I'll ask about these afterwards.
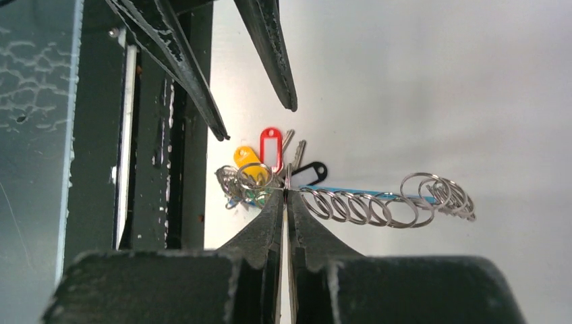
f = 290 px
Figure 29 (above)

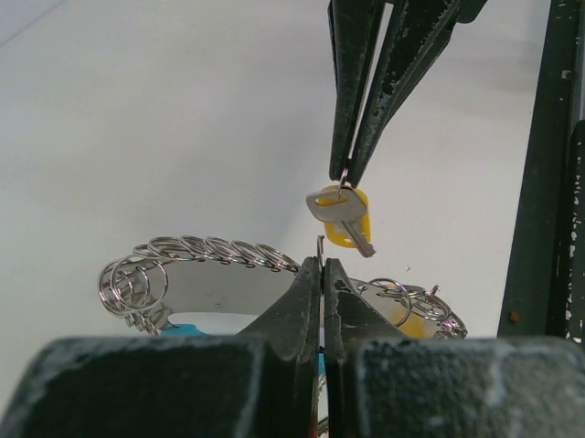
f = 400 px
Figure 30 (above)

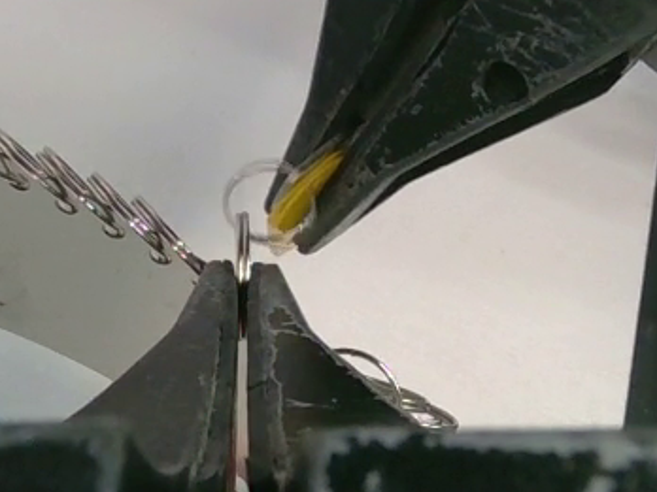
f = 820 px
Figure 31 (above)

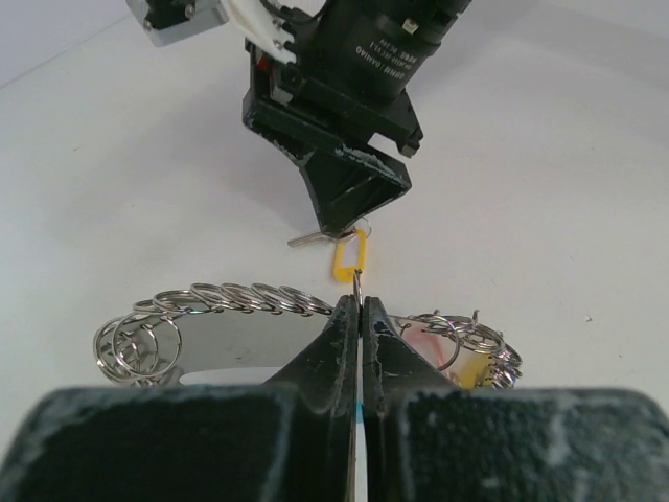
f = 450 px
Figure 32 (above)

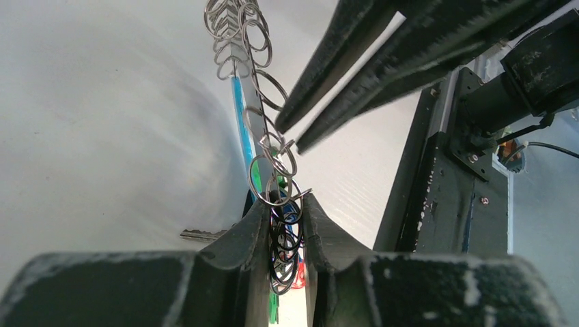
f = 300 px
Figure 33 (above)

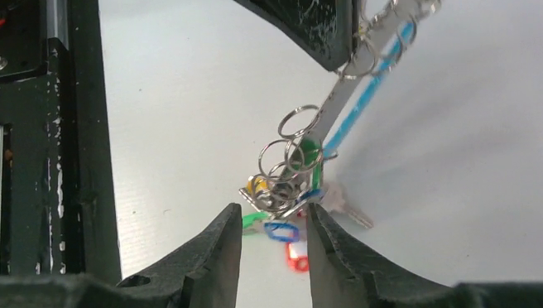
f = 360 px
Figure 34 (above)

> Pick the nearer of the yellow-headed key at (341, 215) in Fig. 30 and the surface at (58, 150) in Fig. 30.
Should be the yellow-headed key at (341, 215) in Fig. 30.
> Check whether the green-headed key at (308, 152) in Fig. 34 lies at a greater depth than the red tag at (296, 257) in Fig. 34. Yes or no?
No.
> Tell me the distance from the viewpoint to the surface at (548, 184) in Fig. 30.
Roughly 12.6 inches from the viewpoint.
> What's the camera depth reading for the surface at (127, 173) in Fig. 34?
Around 11.8 inches.
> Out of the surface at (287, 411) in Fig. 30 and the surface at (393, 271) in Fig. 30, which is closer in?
The surface at (287, 411) in Fig. 30 is closer.
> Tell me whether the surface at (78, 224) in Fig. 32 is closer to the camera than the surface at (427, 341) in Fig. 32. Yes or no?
No.
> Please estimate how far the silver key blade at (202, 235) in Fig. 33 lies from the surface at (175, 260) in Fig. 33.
7.3 inches
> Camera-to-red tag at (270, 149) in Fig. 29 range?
Roughly 11.9 inches from the viewpoint.
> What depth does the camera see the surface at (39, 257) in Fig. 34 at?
Looks like 10.6 inches.
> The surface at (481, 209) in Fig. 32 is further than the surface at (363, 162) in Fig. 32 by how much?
The surface at (481, 209) in Fig. 32 sits 3.5 inches further back.
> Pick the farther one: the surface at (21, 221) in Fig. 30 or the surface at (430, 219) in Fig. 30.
Looks like the surface at (21, 221) in Fig. 30.
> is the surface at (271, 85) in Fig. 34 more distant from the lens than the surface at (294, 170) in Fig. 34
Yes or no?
Yes.
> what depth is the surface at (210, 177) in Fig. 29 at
Estimated at 12.2 inches.
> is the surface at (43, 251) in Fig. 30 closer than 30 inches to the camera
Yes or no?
Yes.
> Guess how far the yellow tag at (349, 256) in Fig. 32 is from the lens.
Depth: 13.0 inches.
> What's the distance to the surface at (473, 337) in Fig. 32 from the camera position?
Approximately 10.8 inches.
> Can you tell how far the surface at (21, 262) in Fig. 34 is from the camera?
It's roughly 10.6 inches from the lens.
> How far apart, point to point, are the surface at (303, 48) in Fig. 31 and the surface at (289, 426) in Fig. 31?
Close to 13.9 inches.
